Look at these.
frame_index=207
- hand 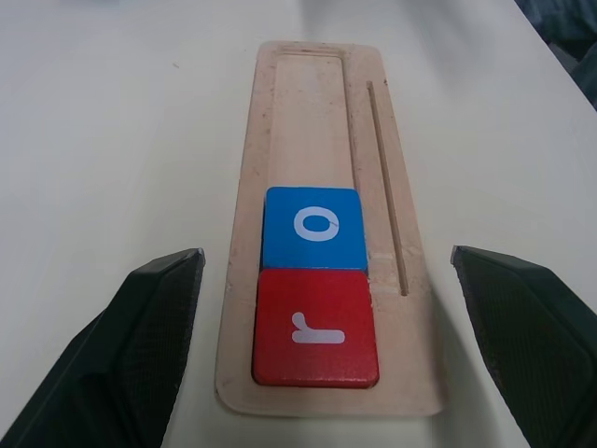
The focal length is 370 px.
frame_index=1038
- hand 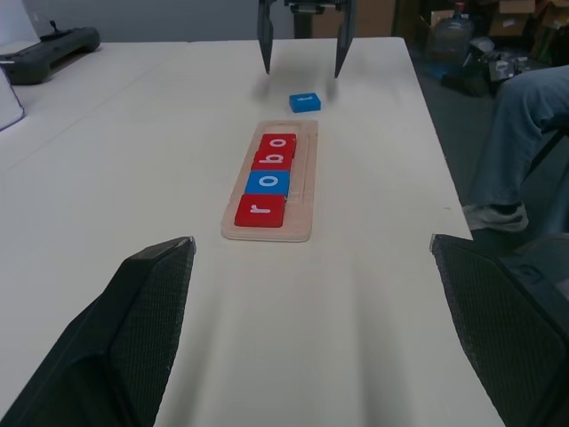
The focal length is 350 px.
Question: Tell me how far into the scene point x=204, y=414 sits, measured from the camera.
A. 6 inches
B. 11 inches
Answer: A. 6 inches

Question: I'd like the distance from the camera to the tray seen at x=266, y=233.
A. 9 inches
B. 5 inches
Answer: A. 9 inches

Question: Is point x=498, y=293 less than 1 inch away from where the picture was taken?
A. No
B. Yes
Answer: A. No

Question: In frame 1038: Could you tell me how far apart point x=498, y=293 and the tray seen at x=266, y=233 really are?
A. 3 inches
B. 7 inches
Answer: B. 7 inches

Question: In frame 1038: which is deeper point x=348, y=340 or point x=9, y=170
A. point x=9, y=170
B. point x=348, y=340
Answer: A. point x=9, y=170

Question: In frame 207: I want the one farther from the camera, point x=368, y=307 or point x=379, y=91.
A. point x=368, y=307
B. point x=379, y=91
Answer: B. point x=379, y=91

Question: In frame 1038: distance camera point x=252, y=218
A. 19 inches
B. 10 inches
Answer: B. 10 inches

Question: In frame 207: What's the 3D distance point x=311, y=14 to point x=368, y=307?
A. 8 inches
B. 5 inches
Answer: A. 8 inches

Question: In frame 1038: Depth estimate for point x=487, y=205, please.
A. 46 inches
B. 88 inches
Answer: A. 46 inches

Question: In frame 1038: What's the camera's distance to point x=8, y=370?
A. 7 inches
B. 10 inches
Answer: A. 7 inches

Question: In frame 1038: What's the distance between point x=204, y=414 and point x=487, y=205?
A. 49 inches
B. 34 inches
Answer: A. 49 inches

